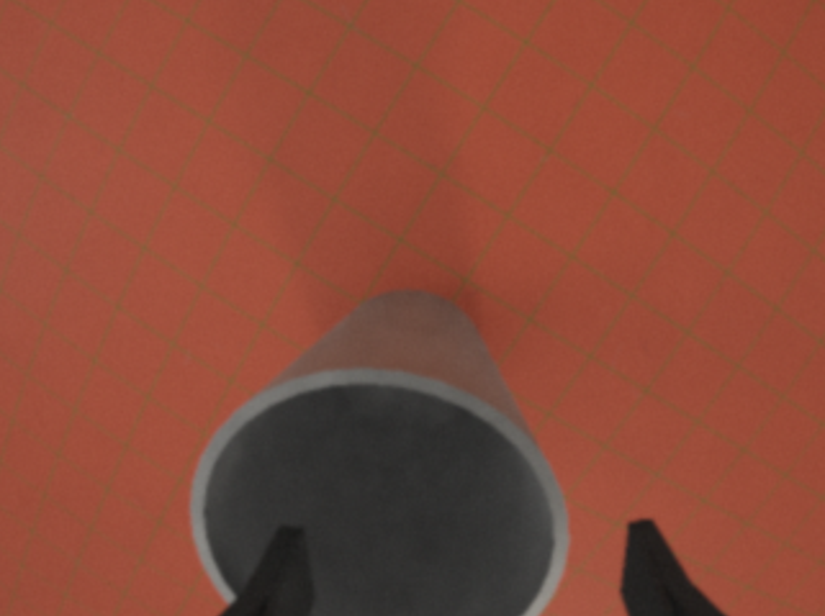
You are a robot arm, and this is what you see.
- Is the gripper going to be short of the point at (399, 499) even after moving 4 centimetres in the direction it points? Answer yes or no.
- Yes.
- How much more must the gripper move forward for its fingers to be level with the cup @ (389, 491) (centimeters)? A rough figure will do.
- 6 centimetres.
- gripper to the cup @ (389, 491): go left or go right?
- Left.
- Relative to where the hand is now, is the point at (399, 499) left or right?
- Left.
